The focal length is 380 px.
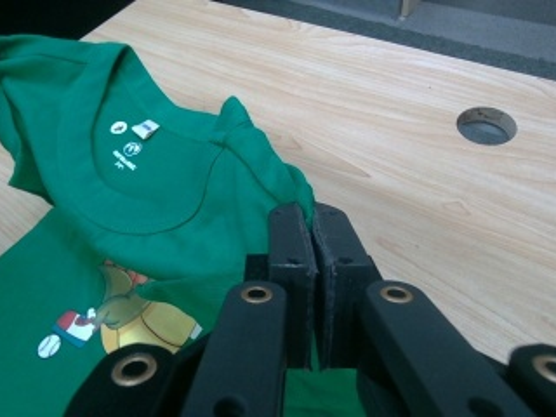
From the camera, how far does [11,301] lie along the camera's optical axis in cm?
31.0

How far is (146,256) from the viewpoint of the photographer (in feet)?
0.579

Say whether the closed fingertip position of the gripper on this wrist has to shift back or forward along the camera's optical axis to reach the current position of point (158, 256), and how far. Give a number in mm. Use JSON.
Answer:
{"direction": "forward", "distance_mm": 63}

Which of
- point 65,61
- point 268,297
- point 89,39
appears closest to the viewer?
point 268,297

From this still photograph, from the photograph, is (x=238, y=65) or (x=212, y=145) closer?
(x=212, y=145)

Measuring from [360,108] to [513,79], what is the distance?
151mm

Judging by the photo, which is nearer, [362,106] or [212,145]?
[212,145]

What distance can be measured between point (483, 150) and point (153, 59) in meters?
0.404

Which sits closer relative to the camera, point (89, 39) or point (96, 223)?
point (96, 223)

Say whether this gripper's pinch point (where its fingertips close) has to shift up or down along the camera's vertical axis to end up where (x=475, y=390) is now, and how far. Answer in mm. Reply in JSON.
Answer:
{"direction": "down", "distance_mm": 17}

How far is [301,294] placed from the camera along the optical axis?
0.261 feet

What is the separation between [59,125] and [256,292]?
0.660 ft

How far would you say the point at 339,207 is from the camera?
0.318m

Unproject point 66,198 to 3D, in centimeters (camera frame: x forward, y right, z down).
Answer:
(19.6, -11.1, -0.5)

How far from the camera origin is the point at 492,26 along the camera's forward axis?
4.392 feet

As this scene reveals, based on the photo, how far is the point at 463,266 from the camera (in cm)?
27.4

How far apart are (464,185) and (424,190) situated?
0.106 ft

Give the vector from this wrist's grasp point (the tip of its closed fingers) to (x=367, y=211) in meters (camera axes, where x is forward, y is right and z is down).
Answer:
(0.200, 0.067, -0.004)

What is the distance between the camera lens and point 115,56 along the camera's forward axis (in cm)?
22.9

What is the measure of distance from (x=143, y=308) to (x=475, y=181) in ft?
0.937

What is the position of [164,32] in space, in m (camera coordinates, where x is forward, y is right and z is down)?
(0.526, -0.161, -0.248)

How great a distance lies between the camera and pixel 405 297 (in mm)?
69

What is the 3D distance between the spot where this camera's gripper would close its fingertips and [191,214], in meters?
0.087

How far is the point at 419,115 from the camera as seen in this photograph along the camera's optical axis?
36.5 cm

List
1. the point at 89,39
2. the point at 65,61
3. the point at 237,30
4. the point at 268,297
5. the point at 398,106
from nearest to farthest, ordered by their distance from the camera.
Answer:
the point at 268,297
the point at 65,61
the point at 398,106
the point at 237,30
the point at 89,39

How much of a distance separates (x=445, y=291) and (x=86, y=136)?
253 mm

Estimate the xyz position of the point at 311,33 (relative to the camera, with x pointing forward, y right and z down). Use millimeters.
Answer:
(470, 42, -218)
